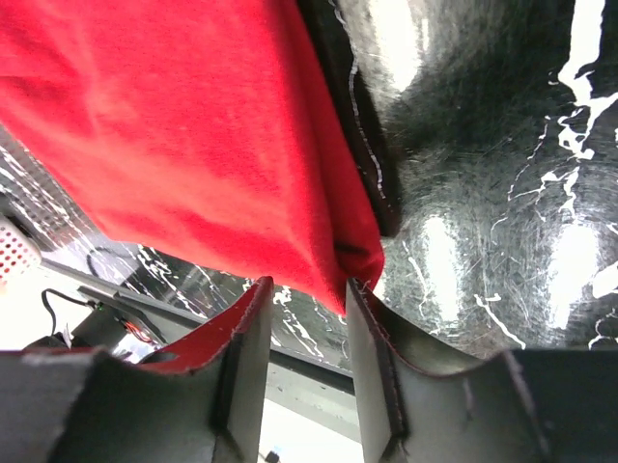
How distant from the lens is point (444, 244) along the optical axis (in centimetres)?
15.0

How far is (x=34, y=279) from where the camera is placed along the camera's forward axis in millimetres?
584

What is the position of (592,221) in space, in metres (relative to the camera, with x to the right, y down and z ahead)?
(0.084, -0.004, 0.113)

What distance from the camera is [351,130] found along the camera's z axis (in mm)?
135

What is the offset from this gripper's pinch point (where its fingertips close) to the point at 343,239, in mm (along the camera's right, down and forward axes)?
(14, -18, 8)

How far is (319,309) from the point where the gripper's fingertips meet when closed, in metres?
0.10

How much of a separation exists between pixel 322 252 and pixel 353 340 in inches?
1.63

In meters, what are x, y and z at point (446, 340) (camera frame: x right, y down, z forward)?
(0.069, 0.054, 0.194)

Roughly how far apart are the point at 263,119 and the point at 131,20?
0.06 metres

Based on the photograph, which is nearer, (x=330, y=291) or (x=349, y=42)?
(x=349, y=42)

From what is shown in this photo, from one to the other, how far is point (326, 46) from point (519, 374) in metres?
0.11

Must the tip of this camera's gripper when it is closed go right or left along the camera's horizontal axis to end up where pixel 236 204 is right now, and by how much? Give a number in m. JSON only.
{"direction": "left", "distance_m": 0.034}

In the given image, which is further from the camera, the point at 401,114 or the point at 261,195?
the point at 261,195

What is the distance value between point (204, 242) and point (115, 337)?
44.8cm

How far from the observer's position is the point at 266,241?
18.6 centimetres

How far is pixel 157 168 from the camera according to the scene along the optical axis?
0.599 feet

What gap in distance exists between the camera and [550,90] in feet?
0.31

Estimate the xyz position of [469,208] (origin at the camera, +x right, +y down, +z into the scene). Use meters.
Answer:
(0.055, -0.009, 0.132)

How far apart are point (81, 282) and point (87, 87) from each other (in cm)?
49.5

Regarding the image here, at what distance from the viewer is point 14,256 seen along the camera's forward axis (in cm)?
54.6

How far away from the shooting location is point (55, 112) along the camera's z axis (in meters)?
0.20

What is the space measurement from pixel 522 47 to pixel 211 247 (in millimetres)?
173

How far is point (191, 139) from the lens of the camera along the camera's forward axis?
0.522ft

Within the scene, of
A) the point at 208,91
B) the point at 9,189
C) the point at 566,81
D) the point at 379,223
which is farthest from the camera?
the point at 9,189

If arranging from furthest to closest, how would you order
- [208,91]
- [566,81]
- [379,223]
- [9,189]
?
[9,189] → [379,223] → [208,91] → [566,81]

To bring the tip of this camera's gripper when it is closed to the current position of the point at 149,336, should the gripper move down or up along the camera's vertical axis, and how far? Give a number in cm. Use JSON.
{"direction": "down", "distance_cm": 12.7}
